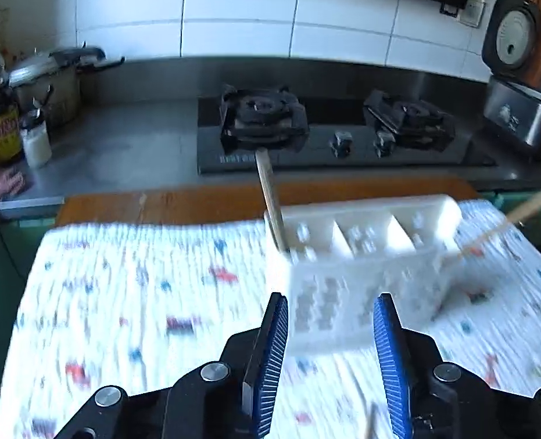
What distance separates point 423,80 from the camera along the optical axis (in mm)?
1101

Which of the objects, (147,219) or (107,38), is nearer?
(147,219)

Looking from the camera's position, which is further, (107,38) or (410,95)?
(410,95)

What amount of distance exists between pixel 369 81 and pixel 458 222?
0.88m

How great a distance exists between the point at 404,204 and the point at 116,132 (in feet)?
2.35

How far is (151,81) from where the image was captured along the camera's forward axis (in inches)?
37.86

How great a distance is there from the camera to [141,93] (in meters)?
0.97

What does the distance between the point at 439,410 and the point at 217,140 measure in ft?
2.47

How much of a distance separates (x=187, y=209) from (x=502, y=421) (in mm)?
528

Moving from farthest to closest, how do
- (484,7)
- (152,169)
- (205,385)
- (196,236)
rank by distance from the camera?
(484,7) > (152,169) > (196,236) > (205,385)

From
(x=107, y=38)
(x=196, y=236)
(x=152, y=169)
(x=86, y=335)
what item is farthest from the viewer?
(x=107, y=38)

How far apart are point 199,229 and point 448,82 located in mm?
1086

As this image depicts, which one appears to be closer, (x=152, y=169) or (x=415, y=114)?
(x=152, y=169)

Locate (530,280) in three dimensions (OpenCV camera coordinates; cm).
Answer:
(39.5, 9.8, 44.0)

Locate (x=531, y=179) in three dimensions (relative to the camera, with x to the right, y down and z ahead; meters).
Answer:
(0.698, -0.108, 0.775)

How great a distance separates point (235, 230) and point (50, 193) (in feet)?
1.27

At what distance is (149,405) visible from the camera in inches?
3.00

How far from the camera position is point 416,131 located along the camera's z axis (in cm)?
88.4

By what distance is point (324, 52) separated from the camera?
102.8cm

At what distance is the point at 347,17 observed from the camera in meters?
0.96

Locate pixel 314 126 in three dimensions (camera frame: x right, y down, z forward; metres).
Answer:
(0.108, -0.234, 0.879)

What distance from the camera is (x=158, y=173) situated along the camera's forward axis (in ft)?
2.17

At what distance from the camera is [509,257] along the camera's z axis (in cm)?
48.2
